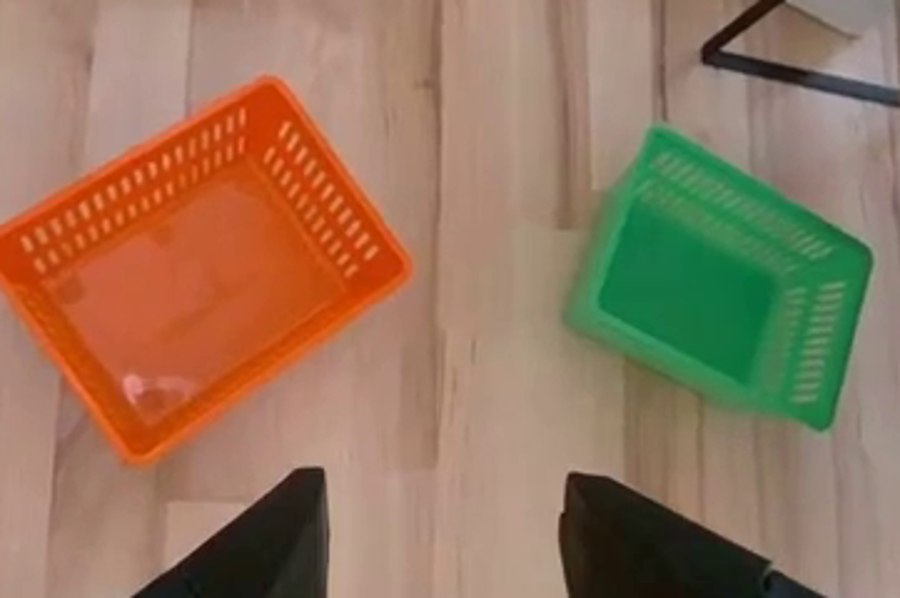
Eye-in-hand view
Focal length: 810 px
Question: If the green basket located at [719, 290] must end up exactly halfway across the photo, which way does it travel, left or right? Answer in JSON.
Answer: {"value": "left"}

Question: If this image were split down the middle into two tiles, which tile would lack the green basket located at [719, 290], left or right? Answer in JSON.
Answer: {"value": "left"}

